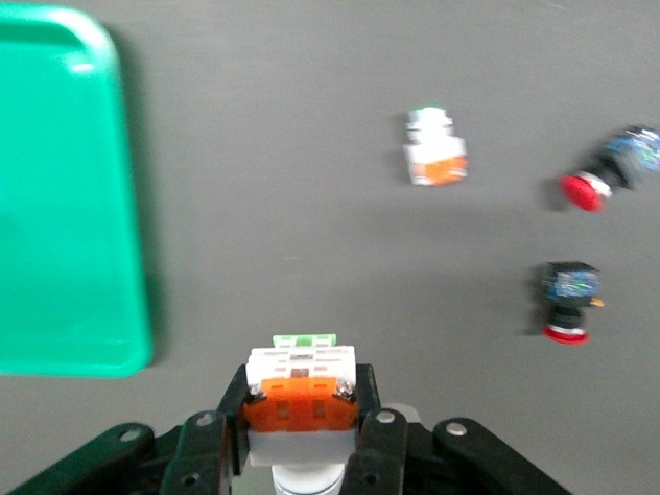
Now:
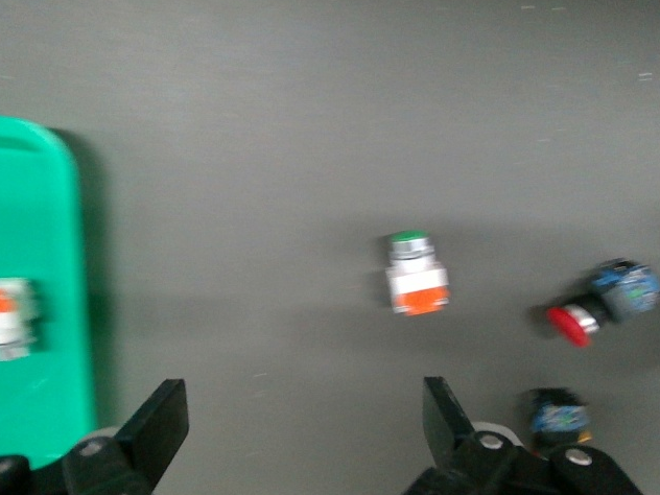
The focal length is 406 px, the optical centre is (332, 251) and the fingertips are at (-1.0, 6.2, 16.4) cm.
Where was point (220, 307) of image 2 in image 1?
[253, 192]
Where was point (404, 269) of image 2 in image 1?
[422, 140]
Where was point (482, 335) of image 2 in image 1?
[499, 208]
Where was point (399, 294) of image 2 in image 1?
[417, 164]
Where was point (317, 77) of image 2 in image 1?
out of view
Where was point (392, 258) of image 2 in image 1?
[409, 129]
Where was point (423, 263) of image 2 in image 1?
[441, 134]
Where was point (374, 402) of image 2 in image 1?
[396, 280]
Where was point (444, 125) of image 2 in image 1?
out of view
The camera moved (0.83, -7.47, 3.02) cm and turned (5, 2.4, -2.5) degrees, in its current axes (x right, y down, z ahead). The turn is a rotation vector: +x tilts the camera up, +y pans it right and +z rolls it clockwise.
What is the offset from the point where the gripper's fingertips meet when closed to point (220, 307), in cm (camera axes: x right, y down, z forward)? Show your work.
Same point in image 1: (253, 192)
Lens distortion: small
With the camera's turn undone = (253, 192) rotated by (-5, -2.4, 2.5) degrees = (238, 224)
Parallax in y = 224 - 307 = -83 px
Pixels from centre = 224 - 251 = -27 px
Depth = (focal length * move down - pixels from centre * move ahead) / parallax = (406 * (-7.47) - (-27) * 3.02) / (-83) = (-3032.82 - (-81.54)) / (-83) = -2951.28 / (-83) = 35.6 cm
Right of the camera = (x - centre x) * depth / focal length = (220 - 332) * 35.6 / 406 = -9.8 cm
Down from the camera = (y - centre y) * depth / focal length = (307 - 251) * 35.6 / 406 = 4.9 cm
Offset = (right, down, depth) - fingertips = (-9.8, 4.9, 35.6) - (-1.0, 6.2, 16.4) = (-8.8, -1.3, 19.2) cm
Is that point where the fingertips would close? no
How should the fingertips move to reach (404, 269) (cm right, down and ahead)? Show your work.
Same point in image 1: (422, 140)
Lens distortion: small
With the camera's turn undone = (422, 140) rotated by (-5, -2.4, 2.5) degrees = (407, 182)
Parallax in y = 182 - 269 = -87 px
Pixels from centre = 182 - 251 = -69 px
Depth = (focal length * move down - pixels from centre * move ahead) / parallax = (406 * (-7.47) - (-69) * 3.02) / (-87) = (-3032.82 - (-208.38)) / (-87) = -2824.44 / (-87) = 32.5 cm
Right of the camera = (x - centre x) * depth / focal length = (404 - 332) * 32.5 / 406 = 5.8 cm
Down from the camera = (y - centre y) * depth / focal length = (269 - 251) * 32.5 / 406 = 1.4 cm
Offset = (right, down, depth) - fingertips = (5.8, 1.4, 32.5) - (-1.0, 6.2, 16.4) = (6.8, -4.8, 16.1) cm
Is that point where the fingertips would close? no
